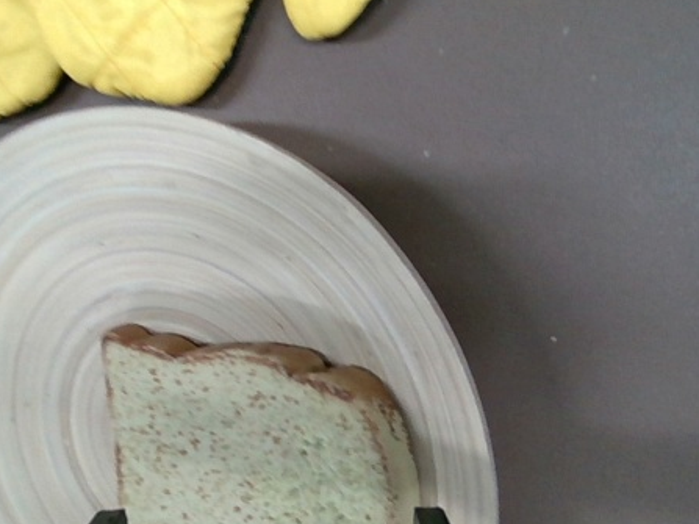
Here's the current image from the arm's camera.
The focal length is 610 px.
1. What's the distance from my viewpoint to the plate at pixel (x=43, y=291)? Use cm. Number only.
27.5
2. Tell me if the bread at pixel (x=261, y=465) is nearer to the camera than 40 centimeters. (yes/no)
yes
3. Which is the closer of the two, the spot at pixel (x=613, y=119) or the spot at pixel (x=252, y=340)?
spot at pixel (x=613, y=119)
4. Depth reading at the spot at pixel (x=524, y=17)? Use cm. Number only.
22.7
